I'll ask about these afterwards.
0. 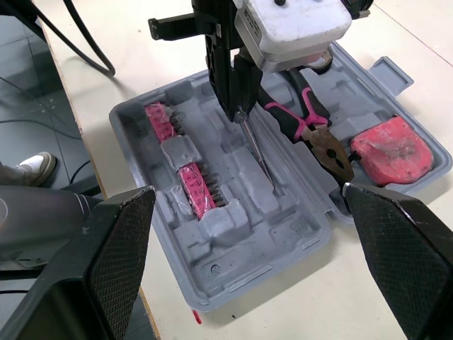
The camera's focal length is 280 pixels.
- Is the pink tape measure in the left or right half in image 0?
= right
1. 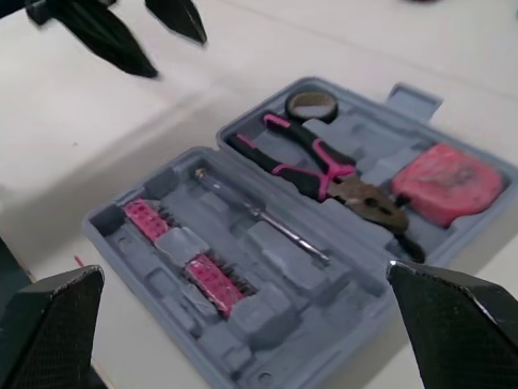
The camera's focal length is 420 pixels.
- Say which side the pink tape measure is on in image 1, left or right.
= right
